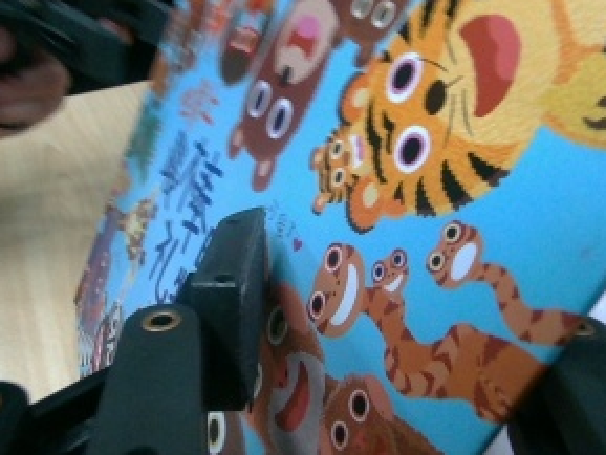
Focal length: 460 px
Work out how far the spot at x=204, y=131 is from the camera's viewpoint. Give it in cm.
17 cm.
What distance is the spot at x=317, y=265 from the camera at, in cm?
9 cm.
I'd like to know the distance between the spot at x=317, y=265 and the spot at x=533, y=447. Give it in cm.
5 cm.
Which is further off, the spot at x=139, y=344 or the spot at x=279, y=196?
The spot at x=279, y=196.
